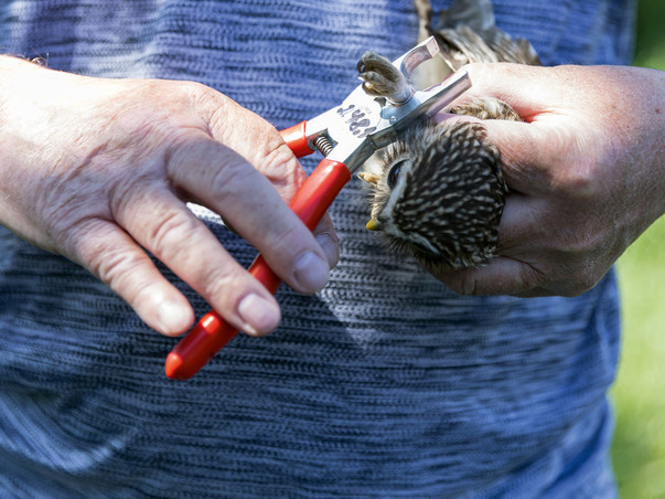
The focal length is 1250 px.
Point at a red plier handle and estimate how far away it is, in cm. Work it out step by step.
Pixel: (259, 269)
Opposite edges: (180, 378), (330, 159)
Size in pixels = sqrt((330 - 180)^2 + (378 - 159)^2) = 265 px
Actual size ≈ 10.1 cm
Depth = focal length * actual size / size in pixels = 1250 * 10.1 / 265 = 47.6 cm
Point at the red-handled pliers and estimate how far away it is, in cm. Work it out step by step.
Pixel: (330, 174)
Opposite edges: (168, 373), (436, 45)
Size in pixels = sqrt((436 - 168)^2 + (373 - 45)^2) = 424 px
Actual size ≈ 17.2 cm
Depth = focal length * actual size / size in pixels = 1250 * 17.2 / 424 = 50.7 cm
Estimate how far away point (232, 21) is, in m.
0.544
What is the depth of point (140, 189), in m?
0.462
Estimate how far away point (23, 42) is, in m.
0.557
